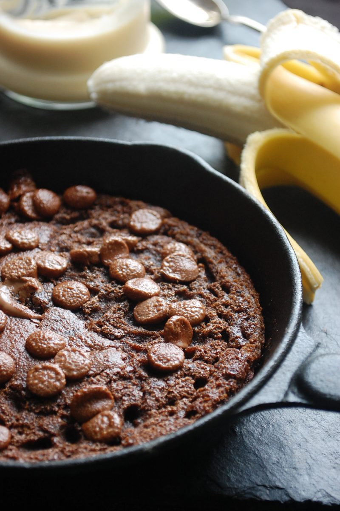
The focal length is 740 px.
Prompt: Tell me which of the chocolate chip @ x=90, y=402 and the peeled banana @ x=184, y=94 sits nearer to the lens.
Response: The chocolate chip.

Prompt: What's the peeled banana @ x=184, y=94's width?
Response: 3.3 cm.

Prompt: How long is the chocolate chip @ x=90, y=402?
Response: 1.6 cm.

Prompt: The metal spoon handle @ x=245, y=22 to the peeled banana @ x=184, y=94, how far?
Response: 11.4 cm.

